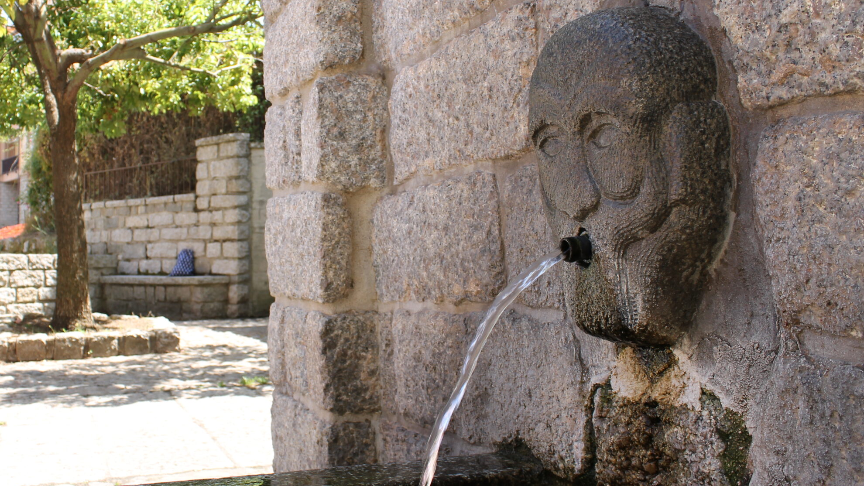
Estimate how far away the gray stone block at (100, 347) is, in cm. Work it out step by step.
Endpoints: (86, 345), (118, 345)
Real span ~ 31.7 cm
Span in pixels = 118 - 86 = 32 px
Focal length ~ 820 px
Depth = focal length * real span / span in pixels = 820 * 31.7 / 32 = 812.3 cm
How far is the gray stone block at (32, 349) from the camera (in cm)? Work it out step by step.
Endpoints: (15, 347), (47, 347)
Real span ~ 30.2 cm
Span in pixels = 47 - 15 = 32 px
Depth = focal length * real span / span in pixels = 820 * 30.2 / 32 = 773.9 cm
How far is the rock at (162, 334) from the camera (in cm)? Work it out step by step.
Endpoints: (163, 316), (163, 352)
Real span ~ 36.1 cm
Span in pixels = 352 - 316 = 36 px
Depth = focal length * real span / span in pixels = 820 * 36.1 / 36 = 822.3 cm
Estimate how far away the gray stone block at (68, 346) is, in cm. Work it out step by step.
Endpoints: (48, 344), (84, 344)
Real span ~ 34.6 cm
Span in pixels = 84 - 48 = 36 px
Depth = focal length * real span / span in pixels = 820 * 34.6 / 36 = 788.1 cm
